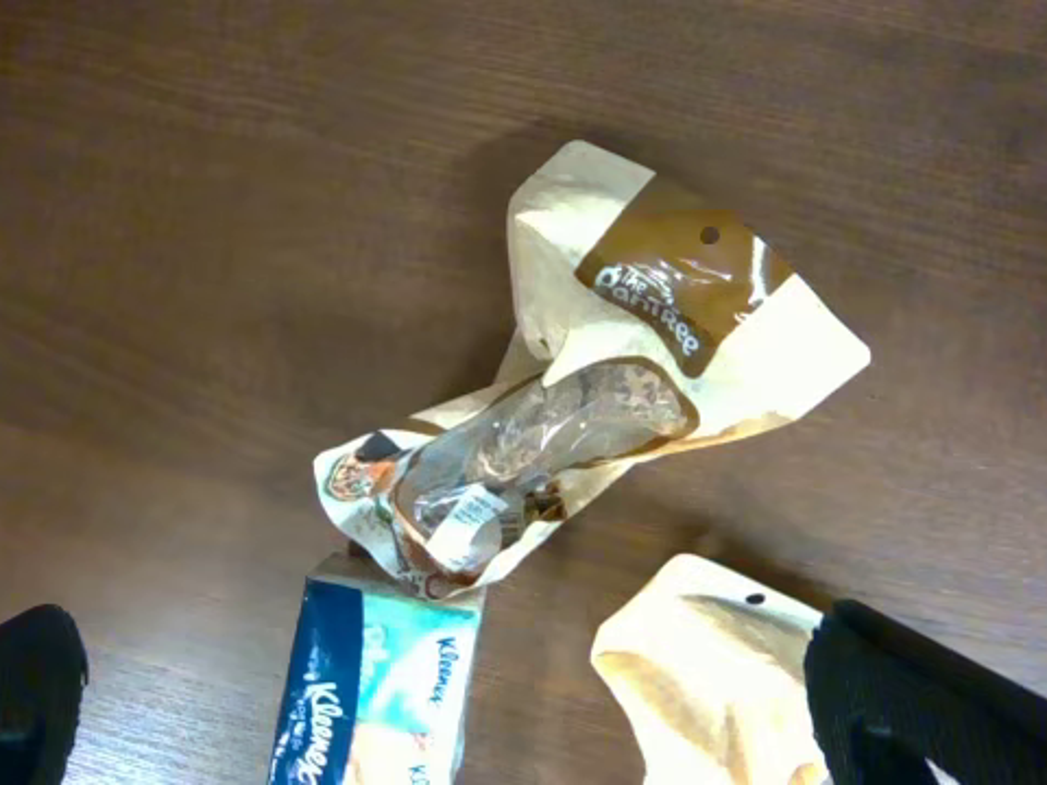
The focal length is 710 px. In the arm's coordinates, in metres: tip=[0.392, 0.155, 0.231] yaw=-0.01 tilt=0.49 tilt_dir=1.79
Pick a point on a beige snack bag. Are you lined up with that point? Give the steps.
Beige snack bag: pixel (679, 349)
Where the gripper would land: (520, 487)
Error right in the picture ≈ 0.064 m
Error up in the picture ≈ 0.058 m
Picture right, in the arm's axes = (cos(yaw), sin(yaw)) = (cos(-0.01), sin(-0.01)) = (1.000, -0.010)
Picture up, in the arm's axes = (-sin(yaw), cos(yaw)) = (0.010, 1.000)
Move = error right × picture right + error up × picture up = 0.064 × (1.000, -0.010) + 0.058 × (0.010, 1.000) = (0.065, 0.057) m
New position = tip + move = (0.392, 0.155) + (0.065, 0.057) = (0.457, 0.212) m
Distance to move = √(0.065² + 0.057²) = 0.086 m
Lined up (within 0.02 m)? 0.086 ≥ 0.02, so no
